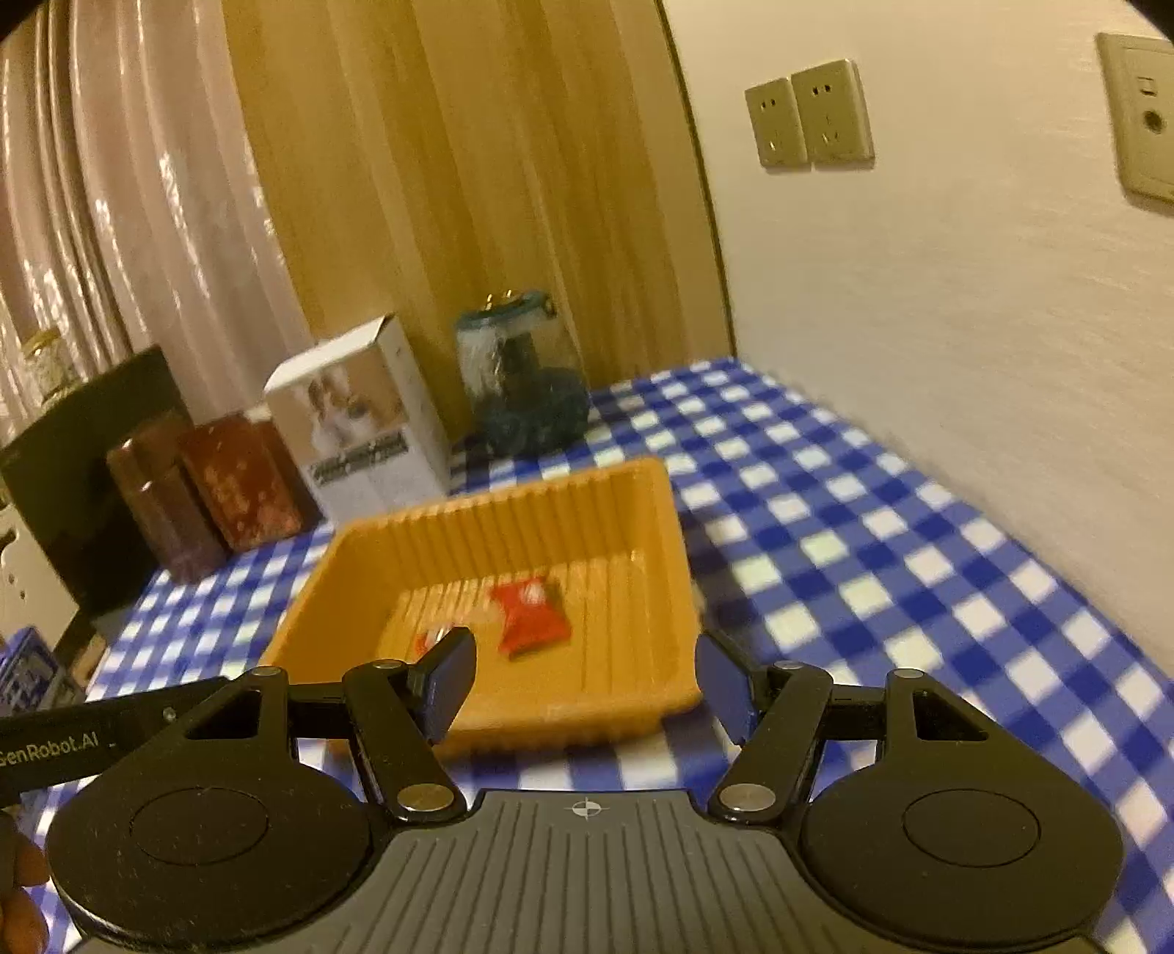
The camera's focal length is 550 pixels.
Q: Is the measured width of the larger packet below 7 centimetres?
A: yep
Q: Relative to the larger packet at 530,606, how far left/right, up/down and forward/back is the tray at 661,514, using the camera's directions?
A: 8.2 centimetres to the right, 6.1 centimetres up, 2.8 centimetres back
